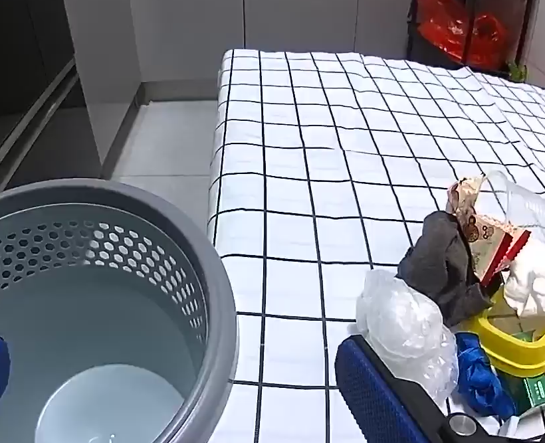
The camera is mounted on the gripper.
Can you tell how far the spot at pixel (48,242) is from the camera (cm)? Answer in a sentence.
It's roughly 32.0 cm from the lens.
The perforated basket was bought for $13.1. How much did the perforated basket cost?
The perforated basket cost $13.1.
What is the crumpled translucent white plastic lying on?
A white cloth with black grid lines
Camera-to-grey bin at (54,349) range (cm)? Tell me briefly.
Maybe 38.0 cm.
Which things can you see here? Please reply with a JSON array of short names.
["grey perforated bin", "white cloth with black grid lines", "crumpled translucent white plastic", "dark grey crumpled cloth", "crumpled wrapper", "yellow plastic item", "crumpled blue item", "red plastic bag"]
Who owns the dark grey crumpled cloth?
The photo can't tell me who owns the cloth.
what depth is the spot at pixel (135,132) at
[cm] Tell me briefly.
About 118.2 cm from the camera.
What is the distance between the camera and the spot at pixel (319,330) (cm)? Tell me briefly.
About 24.9 cm from the camera.
